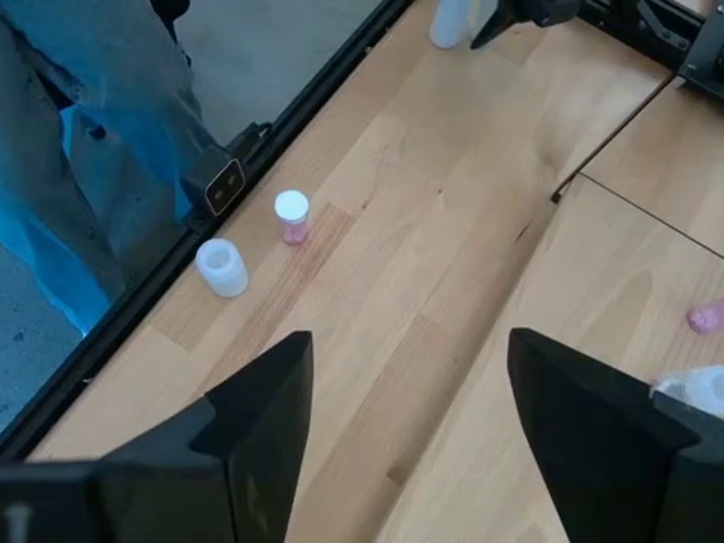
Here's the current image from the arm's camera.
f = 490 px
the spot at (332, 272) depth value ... 17 inches
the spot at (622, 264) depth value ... 17 inches
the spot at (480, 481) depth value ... 14 inches
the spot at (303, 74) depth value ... 56 inches
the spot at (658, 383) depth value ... 15 inches
